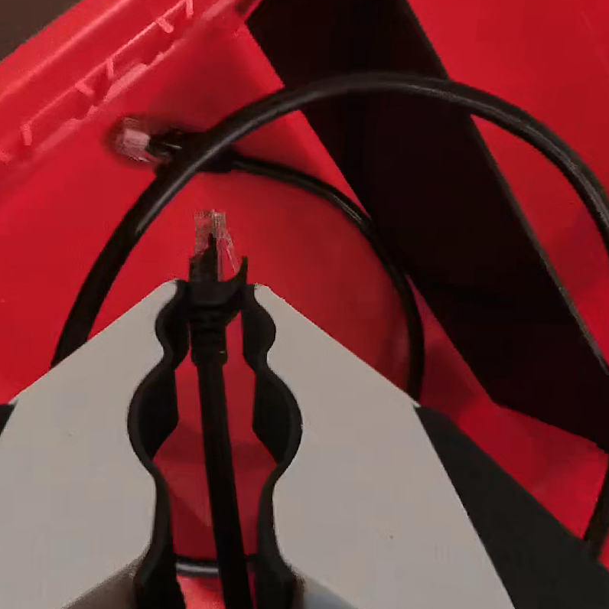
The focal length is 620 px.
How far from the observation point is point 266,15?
0.662 ft

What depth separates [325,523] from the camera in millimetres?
76

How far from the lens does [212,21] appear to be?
183 millimetres

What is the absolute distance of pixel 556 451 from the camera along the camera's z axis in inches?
9.65

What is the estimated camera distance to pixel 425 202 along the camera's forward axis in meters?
0.211

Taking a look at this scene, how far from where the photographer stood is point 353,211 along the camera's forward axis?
0.762 feet

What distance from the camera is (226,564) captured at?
0.388 feet

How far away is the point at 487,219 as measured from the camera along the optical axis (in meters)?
0.191
